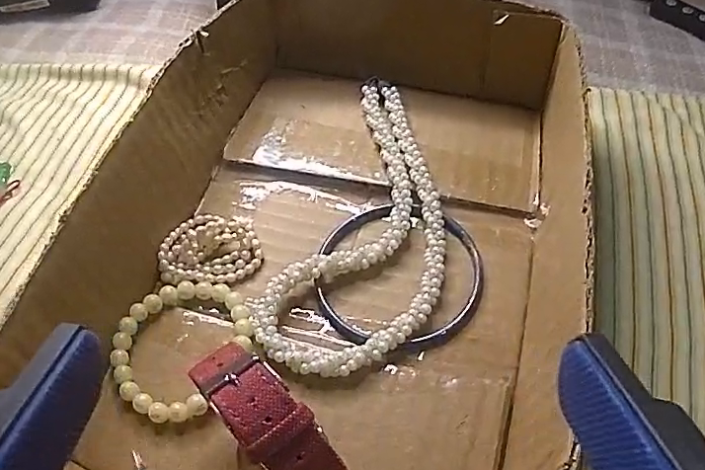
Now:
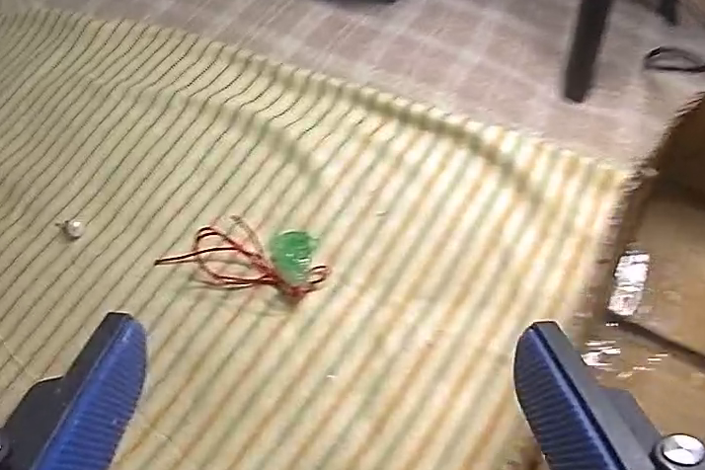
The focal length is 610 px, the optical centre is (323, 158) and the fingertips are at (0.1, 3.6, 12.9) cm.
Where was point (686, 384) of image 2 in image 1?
[300, 199]
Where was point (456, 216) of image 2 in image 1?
[109, 129]
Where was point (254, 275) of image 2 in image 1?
out of view
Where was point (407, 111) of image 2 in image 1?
[81, 70]
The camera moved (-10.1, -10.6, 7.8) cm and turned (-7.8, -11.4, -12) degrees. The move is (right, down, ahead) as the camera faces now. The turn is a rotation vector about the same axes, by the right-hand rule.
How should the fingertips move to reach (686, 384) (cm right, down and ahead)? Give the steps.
Match in image 1: (300, 199)
Lens distortion: too large to triangulate
Depth by eye ≈ 20.0 cm
Right of the camera ≈ 14.5 cm
Down from the camera ≈ 9.0 cm
Offset = (right, down, depth) - fingertips = (14.5, 9.0, 20.0) - (0.1, 3.6, 12.9) = (14.4, 5.4, 7.1) cm
Would the fingertips close on that exact spot? no
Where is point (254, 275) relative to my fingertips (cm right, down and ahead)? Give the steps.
Match in image 1: out of view, so can't triangulate
Depth by eye ≈ 25.7 cm
Right of the camera = (x - centre x) * depth / focal length = (254 - 323) * 25.7 / 610 = -2.9 cm
Down from the camera = (y - centre y) * depth / focal length = (275 - 158) * 25.7 / 610 = 4.9 cm
Offset = (right, down, depth) - fingertips = (-2.9, 4.9, 25.7) - (0.1, 3.6, 12.9) = (-3.0, 1.3, 12.8) cm
Would the fingertips close on that exact spot? no
